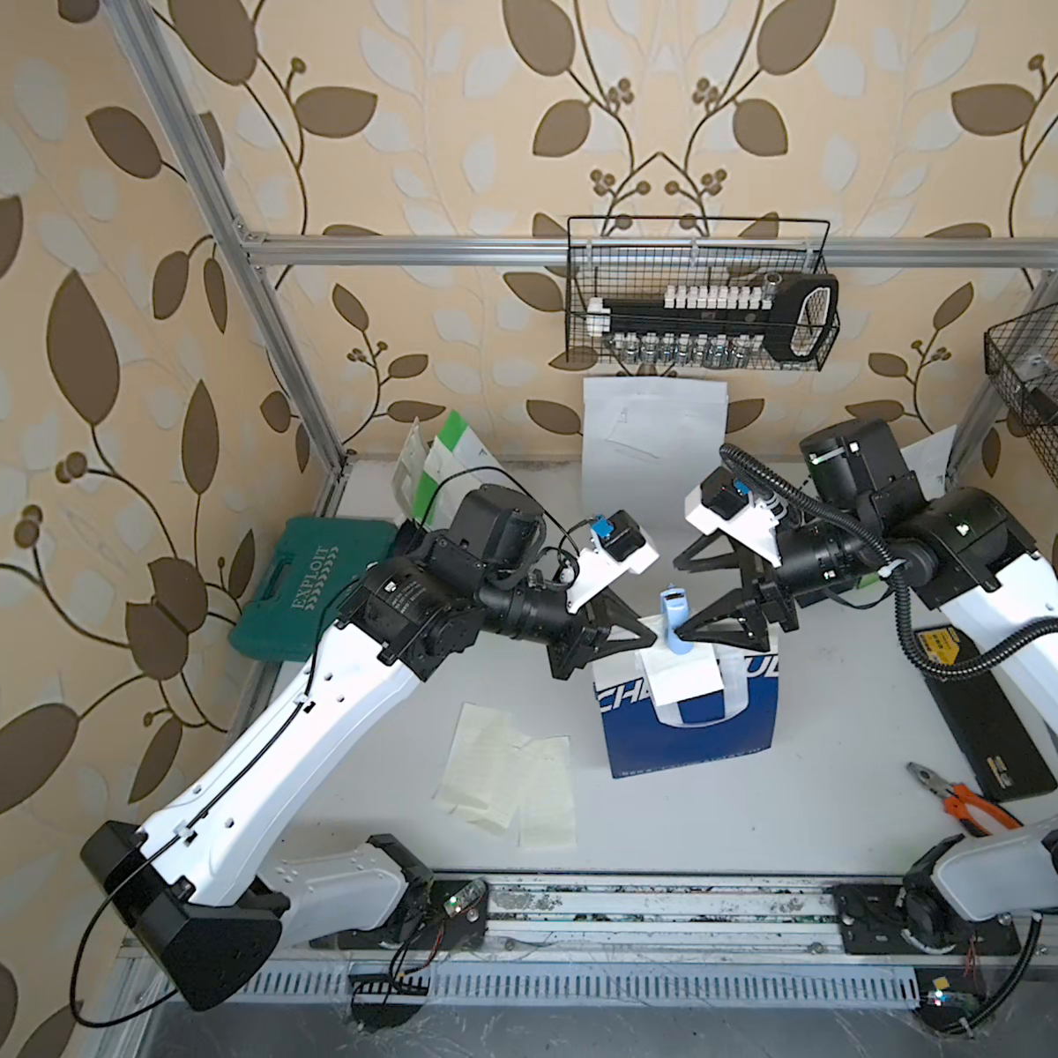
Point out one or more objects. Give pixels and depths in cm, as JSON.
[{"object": "orange handled pliers", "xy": [951, 794], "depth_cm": 82.7}, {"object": "black socket set holder", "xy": [789, 318], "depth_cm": 85.6}, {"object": "receipt paper", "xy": [539, 770], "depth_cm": 87.0}]
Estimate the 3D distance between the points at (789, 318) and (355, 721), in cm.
71.3
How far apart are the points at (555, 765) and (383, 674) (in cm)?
49.3
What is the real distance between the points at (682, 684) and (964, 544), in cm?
30.3
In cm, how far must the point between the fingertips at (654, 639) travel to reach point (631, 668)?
4.1
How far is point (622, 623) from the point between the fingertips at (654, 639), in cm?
5.7
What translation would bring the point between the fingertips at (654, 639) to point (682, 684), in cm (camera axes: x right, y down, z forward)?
3.0, 5.0, 2.7
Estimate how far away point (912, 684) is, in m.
0.936
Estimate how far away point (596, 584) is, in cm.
55.5
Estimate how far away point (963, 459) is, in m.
1.221
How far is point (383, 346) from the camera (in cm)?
108.4
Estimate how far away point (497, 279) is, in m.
0.988
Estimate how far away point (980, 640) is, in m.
0.460
